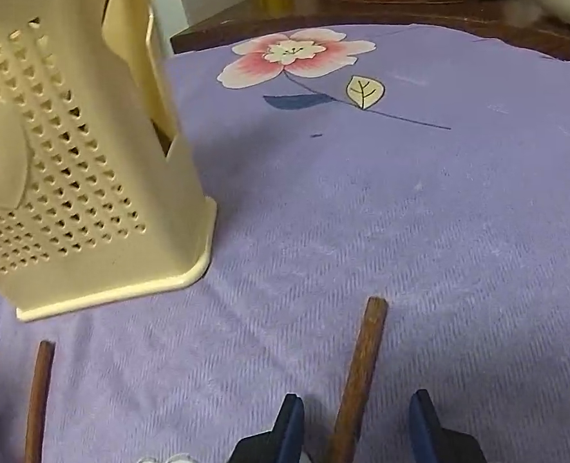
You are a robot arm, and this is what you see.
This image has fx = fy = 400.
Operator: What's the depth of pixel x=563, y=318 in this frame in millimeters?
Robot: Roughly 118 mm
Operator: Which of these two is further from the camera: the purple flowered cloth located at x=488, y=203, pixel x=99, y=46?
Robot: The purple flowered cloth located at x=488, y=203
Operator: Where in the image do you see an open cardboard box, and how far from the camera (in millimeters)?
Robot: I can't answer that: there isn't an open cardboard box in the photo.
